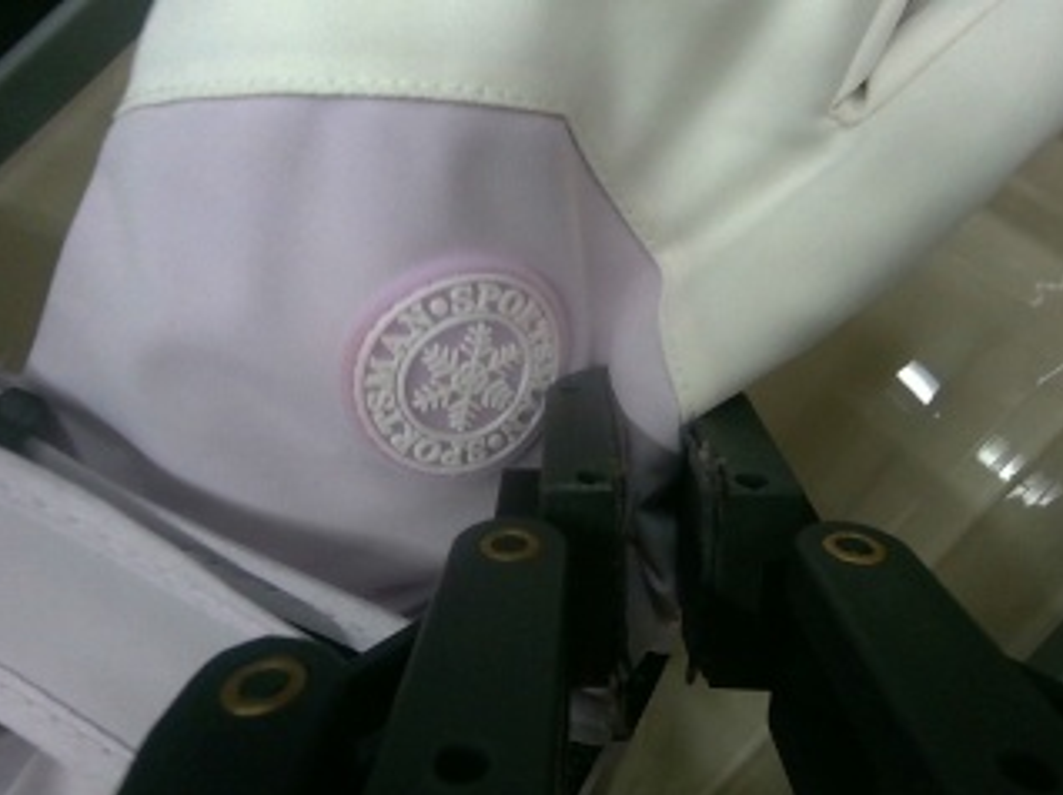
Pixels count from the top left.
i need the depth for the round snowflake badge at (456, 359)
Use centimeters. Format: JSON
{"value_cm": 8.0}
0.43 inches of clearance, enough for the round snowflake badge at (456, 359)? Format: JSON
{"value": false}
